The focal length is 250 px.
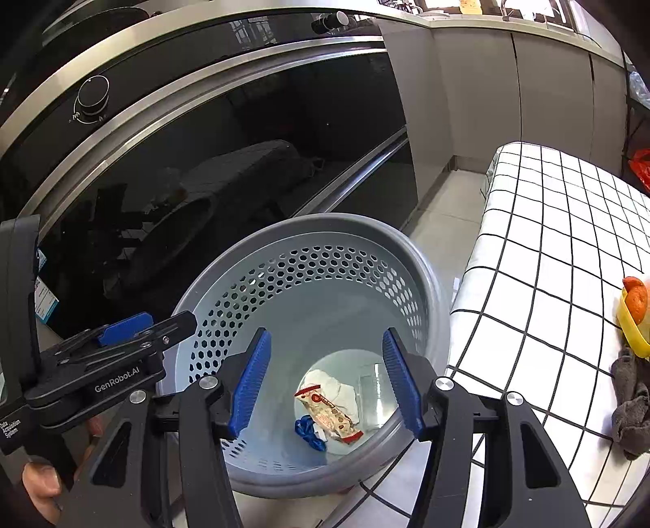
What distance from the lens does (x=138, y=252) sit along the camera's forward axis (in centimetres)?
25.8

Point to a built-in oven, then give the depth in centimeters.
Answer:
(228,163), 31.2 centimeters

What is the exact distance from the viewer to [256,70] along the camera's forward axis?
276mm

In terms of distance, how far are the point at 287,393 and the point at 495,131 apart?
1239 mm

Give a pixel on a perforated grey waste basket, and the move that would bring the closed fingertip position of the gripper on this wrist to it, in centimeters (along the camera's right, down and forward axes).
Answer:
[435, 293], offset (7.3, -2.6, 2.9)

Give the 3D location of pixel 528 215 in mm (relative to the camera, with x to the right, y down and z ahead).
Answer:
(224, -69, 204)

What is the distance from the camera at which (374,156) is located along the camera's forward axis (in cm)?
58.0

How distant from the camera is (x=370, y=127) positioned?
51.2cm

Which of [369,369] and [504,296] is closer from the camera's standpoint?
[504,296]

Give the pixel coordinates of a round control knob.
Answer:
[92, 98]

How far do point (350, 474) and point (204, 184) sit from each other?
13.91 inches

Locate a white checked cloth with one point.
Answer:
(549, 252)

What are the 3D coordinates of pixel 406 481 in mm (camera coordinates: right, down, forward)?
(46, 118, 103)

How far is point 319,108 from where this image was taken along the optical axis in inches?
15.27

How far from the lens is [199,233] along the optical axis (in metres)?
0.319

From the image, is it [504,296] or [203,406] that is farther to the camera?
[504,296]

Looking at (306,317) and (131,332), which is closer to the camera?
(131,332)

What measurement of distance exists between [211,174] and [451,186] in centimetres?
105.2

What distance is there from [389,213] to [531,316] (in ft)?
1.965

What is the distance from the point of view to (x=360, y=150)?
1.682ft

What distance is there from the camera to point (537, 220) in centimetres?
19.5
